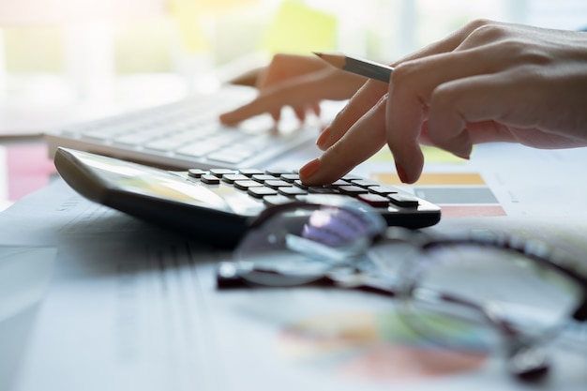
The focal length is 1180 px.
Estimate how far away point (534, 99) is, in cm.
52.6
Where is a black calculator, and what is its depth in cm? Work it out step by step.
Pixel: (220, 195)
Edges: (63, 178), (440, 212)
Span in the image = √((440 - 63)² + (212 - 178)²) = 379 px
Actual span ≈ 16.9 cm
Depth = focal length · actual span / span in the image = 1180 · 16.9 / 379 = 52.6 cm
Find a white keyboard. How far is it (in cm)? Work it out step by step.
Pixel: (188, 134)
Edges: (45, 136), (317, 132)
Span in the image = √((317 - 45)² + (136 - 132)²) = 272 px
Actual span ≈ 17.0 cm
Depth = focal length · actual span / span in the image = 1180 · 17.0 / 272 = 73.8 cm
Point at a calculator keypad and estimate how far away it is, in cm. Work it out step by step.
Pixel: (297, 189)
Edges: (188, 176), (421, 201)
Span in the image = √((421 - 188)² + (201 - 176)²) = 234 px
Actual span ≈ 11.2 cm
Depth = focal length · actual span / span in the image = 1180 · 11.2 / 234 = 56.5 cm
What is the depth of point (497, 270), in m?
0.448
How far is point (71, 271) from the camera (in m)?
0.491
